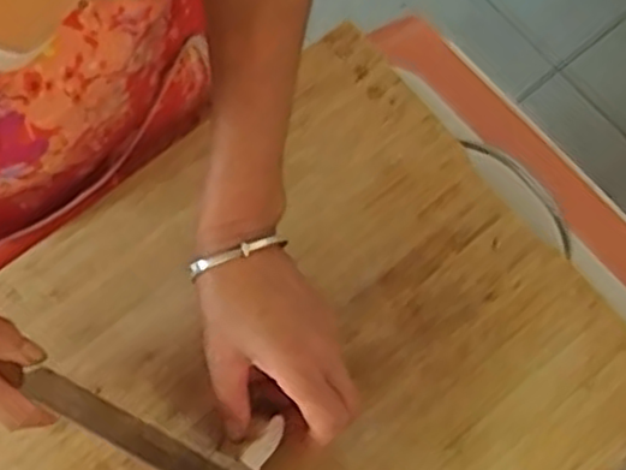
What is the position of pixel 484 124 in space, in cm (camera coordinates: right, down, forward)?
(11.8, -7.6, 57.3)

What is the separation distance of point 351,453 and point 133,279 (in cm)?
17.4

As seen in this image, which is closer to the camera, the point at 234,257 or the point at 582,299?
the point at 234,257

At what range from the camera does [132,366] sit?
1.711 feet

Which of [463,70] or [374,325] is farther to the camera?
[463,70]

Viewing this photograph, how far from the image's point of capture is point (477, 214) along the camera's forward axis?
1.751 feet

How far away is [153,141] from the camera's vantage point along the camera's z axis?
1.878ft

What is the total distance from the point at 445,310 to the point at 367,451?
0.099 meters

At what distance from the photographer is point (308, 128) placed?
0.549 meters

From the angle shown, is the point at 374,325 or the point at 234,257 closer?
the point at 234,257

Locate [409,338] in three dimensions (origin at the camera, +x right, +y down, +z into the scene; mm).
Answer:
(60, 64, 520)

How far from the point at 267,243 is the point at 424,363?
0.131 m

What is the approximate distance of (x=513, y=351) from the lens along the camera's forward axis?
510 millimetres

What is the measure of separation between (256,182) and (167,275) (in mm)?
120

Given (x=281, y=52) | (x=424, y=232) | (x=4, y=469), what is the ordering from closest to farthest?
(x=281, y=52)
(x=4, y=469)
(x=424, y=232)

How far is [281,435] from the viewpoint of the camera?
486 millimetres

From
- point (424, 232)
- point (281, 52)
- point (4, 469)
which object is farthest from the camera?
point (424, 232)

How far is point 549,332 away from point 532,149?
0.130m

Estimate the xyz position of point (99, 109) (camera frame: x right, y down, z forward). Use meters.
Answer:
(-0.117, -0.068, 0.458)

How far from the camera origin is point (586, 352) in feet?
1.644

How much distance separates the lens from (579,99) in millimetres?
1373

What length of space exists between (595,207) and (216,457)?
11.47 inches

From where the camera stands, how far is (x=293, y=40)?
433mm
